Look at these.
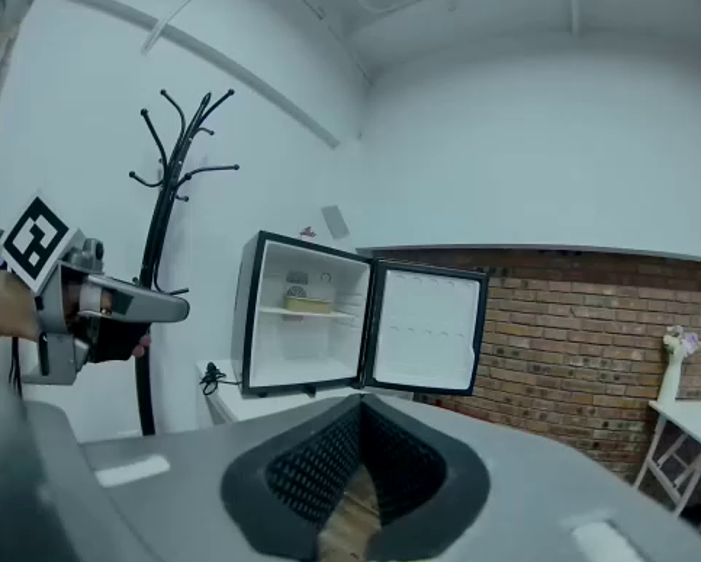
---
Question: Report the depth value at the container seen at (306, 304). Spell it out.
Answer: twenty-eight inches

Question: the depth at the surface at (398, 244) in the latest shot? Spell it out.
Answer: forty-eight inches

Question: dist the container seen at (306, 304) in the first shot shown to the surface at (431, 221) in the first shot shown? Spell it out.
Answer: thirty-two inches

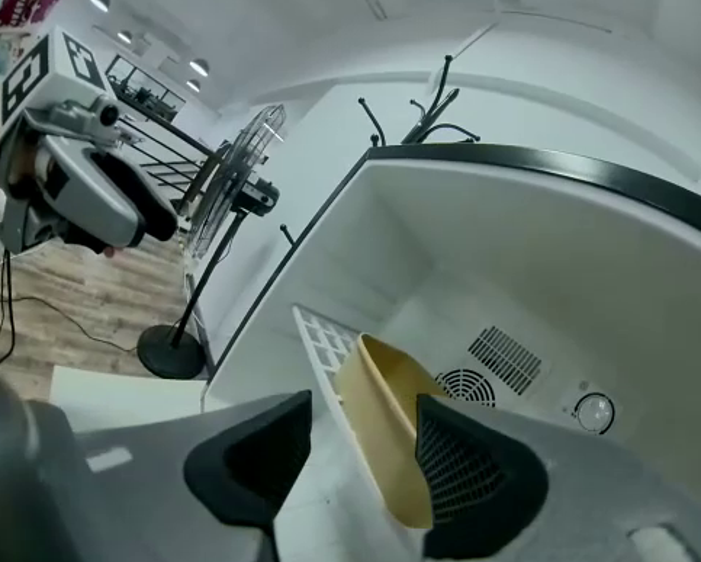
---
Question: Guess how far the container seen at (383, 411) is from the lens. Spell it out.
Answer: five inches

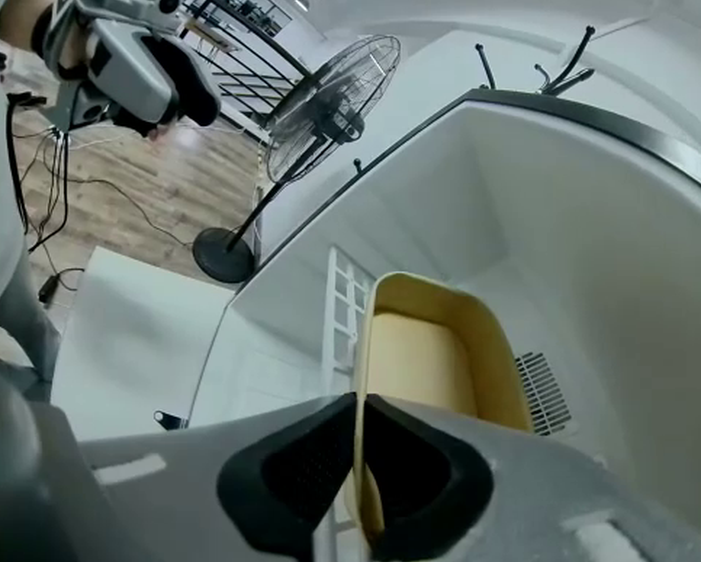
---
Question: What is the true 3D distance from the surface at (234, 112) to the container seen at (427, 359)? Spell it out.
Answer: one hundred thirty-four inches

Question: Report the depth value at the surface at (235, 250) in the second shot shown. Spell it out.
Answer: fifty-four inches

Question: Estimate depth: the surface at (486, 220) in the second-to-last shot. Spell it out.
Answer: six inches

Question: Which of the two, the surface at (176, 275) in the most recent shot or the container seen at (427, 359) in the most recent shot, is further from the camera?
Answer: the surface at (176, 275) in the most recent shot

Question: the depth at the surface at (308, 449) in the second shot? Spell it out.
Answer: three inches

